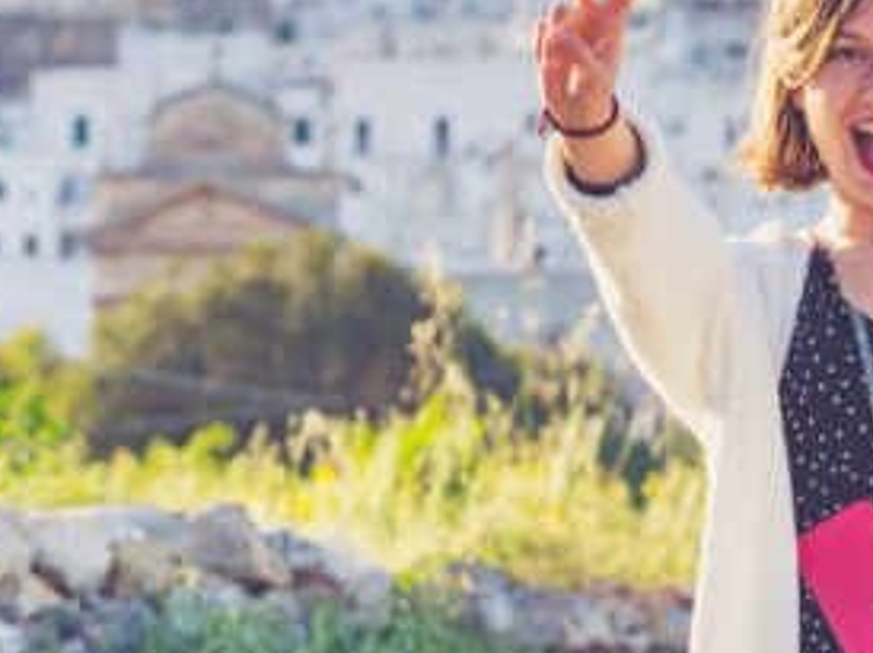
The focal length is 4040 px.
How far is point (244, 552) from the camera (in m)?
7.50
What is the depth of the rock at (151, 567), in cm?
731.2
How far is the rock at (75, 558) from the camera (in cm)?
715.2
